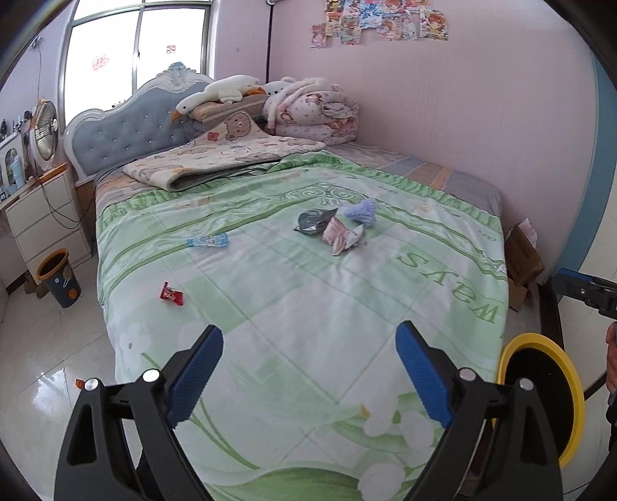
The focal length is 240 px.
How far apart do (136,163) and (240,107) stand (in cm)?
86.3

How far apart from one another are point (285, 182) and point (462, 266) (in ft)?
1.944

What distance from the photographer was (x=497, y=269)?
428mm

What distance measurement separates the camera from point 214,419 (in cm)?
17.9

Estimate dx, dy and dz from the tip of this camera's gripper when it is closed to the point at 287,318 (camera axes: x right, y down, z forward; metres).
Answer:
(-0.027, 0.035, 0.162)

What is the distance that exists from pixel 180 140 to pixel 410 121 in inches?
72.07

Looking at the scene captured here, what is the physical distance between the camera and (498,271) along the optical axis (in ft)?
1.376

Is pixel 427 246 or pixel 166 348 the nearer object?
pixel 166 348

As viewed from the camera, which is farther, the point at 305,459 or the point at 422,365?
the point at 305,459

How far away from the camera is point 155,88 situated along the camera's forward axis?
1.210 meters

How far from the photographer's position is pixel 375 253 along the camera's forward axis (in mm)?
428

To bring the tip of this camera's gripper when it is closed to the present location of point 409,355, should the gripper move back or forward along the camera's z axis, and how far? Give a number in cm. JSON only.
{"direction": "back", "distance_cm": 3.9}

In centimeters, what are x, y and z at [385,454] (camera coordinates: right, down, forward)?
(7.2, 18.2, 16.0)

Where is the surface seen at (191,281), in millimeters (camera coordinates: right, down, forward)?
(-181, 29, 333)

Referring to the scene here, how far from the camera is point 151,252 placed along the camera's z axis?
15.22 inches

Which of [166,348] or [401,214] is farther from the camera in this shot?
[401,214]

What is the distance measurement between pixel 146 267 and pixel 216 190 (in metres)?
0.403

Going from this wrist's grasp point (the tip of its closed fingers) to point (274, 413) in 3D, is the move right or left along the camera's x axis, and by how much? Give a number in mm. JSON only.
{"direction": "left", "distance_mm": 32}

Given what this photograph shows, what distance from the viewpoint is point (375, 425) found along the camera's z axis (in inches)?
7.22

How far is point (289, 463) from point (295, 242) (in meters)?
0.363

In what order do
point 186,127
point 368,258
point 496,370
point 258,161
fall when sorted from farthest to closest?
1. point 186,127
2. point 258,161
3. point 368,258
4. point 496,370

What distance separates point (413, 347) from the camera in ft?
0.297

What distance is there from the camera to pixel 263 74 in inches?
76.53

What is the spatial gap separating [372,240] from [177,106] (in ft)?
5.788

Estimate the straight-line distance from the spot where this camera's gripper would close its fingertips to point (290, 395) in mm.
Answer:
126

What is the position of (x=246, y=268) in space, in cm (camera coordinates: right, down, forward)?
(-10.1, 1.0, 37.1)

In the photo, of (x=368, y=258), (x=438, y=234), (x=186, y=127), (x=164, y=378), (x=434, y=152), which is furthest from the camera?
(x=186, y=127)
